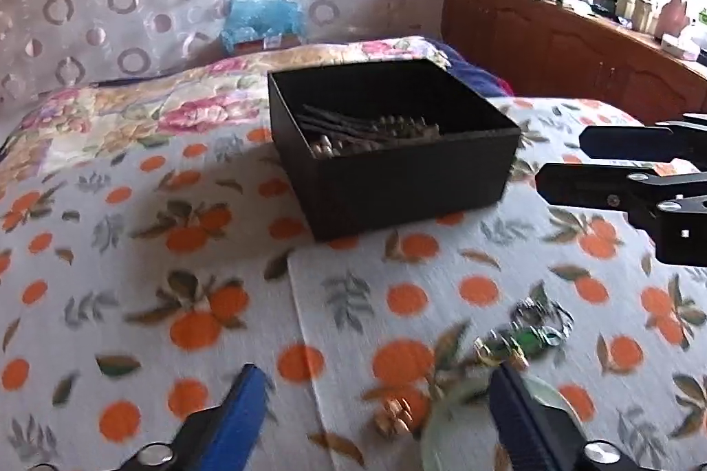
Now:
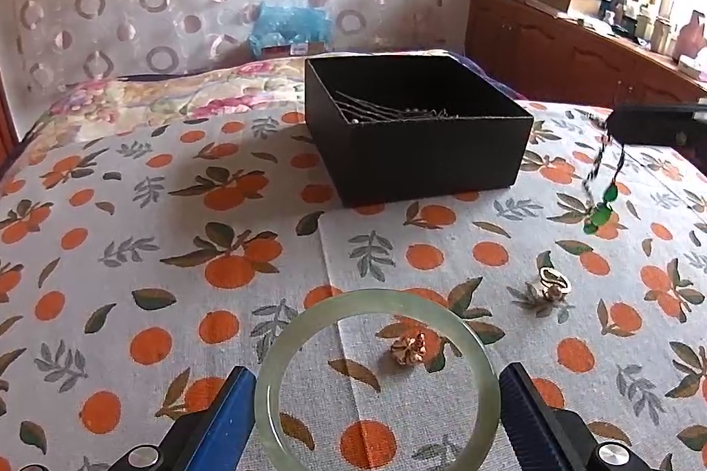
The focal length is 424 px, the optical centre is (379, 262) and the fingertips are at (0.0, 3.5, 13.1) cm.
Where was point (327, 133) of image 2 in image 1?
[294, 158]
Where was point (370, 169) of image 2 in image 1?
[340, 203]
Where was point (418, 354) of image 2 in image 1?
[403, 421]
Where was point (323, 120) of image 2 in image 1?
[289, 143]
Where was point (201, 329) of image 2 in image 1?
[170, 399]
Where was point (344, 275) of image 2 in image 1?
[319, 328]
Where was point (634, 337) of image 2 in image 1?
[635, 374]
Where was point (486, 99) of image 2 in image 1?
[466, 102]
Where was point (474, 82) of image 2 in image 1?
[453, 86]
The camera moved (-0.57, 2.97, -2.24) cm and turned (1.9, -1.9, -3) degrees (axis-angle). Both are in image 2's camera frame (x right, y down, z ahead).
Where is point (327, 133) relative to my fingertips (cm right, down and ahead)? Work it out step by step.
In image 1: (294, 158)
Lens distortion: too large to triangulate
Depth ≈ 27.0 cm
Right of the camera ≈ -3.5 cm
Down from the camera ≈ -8.6 cm
Offset = (right, down, depth) - fingertips = (-3.5, -8.6, 27.0) - (0.0, 3.5, 13.1) = (-3.5, -12.1, 13.9) cm
Between the fingers? no
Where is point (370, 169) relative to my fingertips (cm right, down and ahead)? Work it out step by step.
In image 1: (340, 203)
Lens distortion: small
Corrected for the turn = (340, 203) rotated by (-1.9, 1.9, 3) degrees = (357, 216)
Disparity in y = 216 - 169 = 47 px
Pixels from centre = 216 - 262 = -46 px
Depth = (focal length * move down - pixels from centre * move ahead) / disparity = (424 * 2.97 - (-46) * (-2.24)) / 47 = (1259.28 - 103.04) / 47 = 1156.24 / 47 = 24.6 cm
Right of the camera = (x - centre x) * depth / focal length = (370 - 379) * 24.6 / 424 = -0.5 cm
Down from the camera = (y - centre y) * depth / focal length = (169 - 262) * 24.6 / 424 = -5.4 cm
Offset = (right, down, depth) - fingertips = (-0.5, -5.4, 24.6) - (0.0, 3.5, 13.1) = (-0.5, -8.9, 11.5) cm
Between the fingers? no
